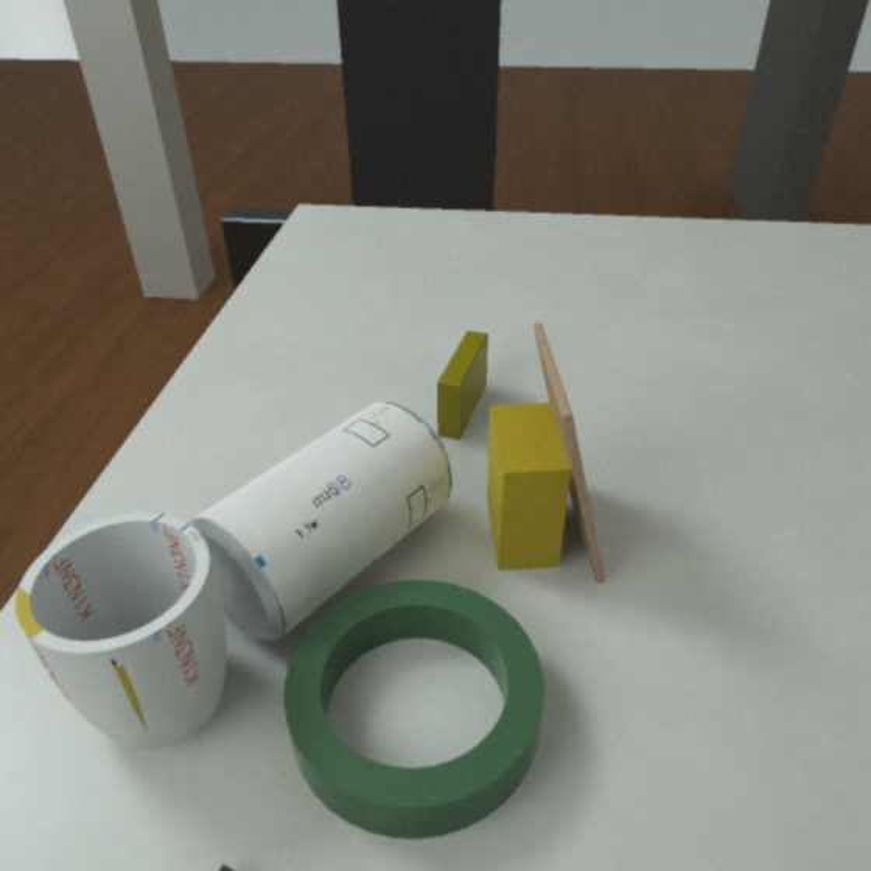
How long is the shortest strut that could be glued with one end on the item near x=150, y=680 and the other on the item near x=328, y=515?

0.8 cm.

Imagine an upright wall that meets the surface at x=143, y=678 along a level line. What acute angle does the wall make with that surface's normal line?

89°.

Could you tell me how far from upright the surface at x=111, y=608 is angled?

6°.

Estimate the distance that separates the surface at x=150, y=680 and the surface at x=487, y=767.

12.7 cm.

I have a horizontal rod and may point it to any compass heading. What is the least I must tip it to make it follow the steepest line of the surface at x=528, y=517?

90°.

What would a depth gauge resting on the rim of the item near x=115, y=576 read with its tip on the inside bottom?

7.2 cm.

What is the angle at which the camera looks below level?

38°.

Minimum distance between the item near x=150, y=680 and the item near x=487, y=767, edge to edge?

2.7 cm.

